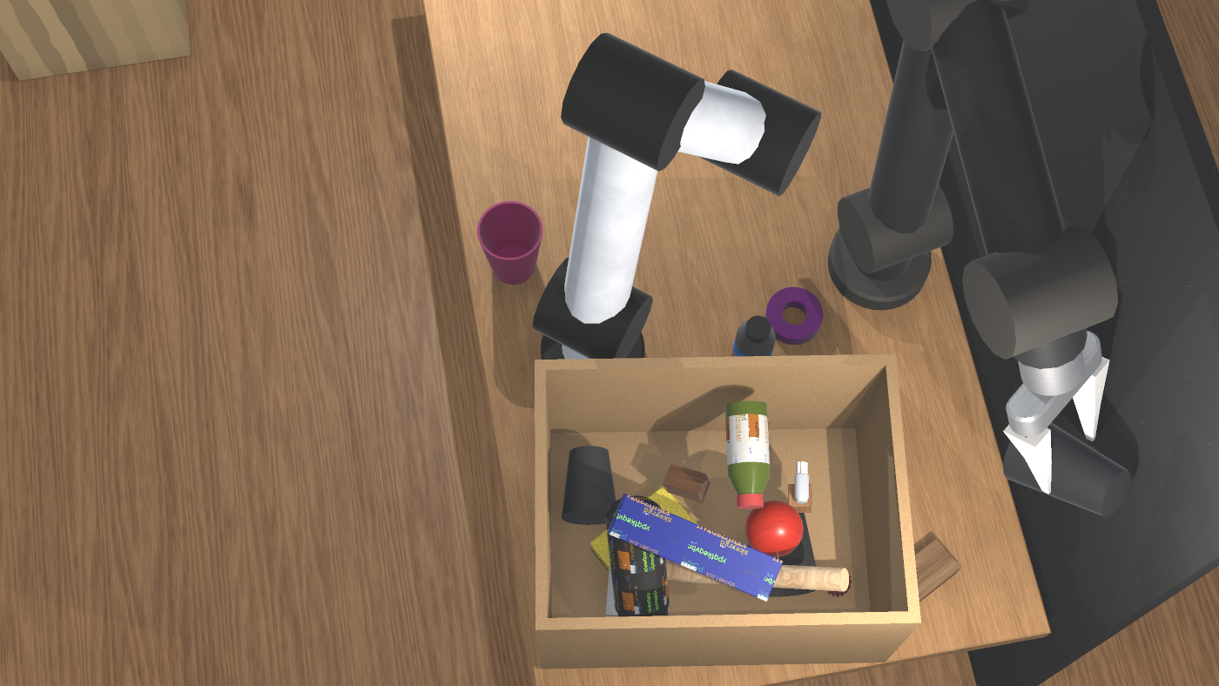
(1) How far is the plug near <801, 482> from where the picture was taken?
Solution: 181 cm
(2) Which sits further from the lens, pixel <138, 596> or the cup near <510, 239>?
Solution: pixel <138, 596>
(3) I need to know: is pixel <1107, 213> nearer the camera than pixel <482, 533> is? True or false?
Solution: true
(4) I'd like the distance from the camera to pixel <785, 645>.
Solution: 175 cm
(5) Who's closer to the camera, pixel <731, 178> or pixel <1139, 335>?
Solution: pixel <1139, 335>
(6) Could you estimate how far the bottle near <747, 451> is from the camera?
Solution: 176 cm
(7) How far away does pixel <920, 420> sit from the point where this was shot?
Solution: 197 cm
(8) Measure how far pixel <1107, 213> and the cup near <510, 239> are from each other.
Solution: 74 cm
